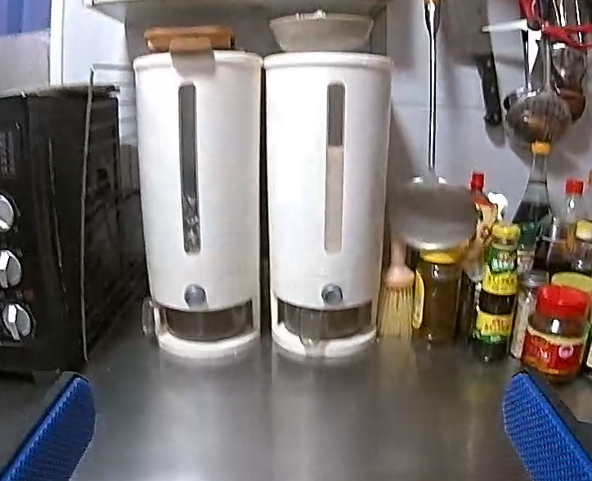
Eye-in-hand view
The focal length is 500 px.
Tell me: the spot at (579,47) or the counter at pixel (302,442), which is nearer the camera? The counter at pixel (302,442), I think.
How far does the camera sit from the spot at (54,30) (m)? Around 0.806 metres.
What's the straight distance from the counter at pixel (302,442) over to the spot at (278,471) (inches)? Estimated: 2.0 inches.
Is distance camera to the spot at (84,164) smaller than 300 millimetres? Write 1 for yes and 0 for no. 0
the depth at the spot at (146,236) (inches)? I'd say 25.1 inches.
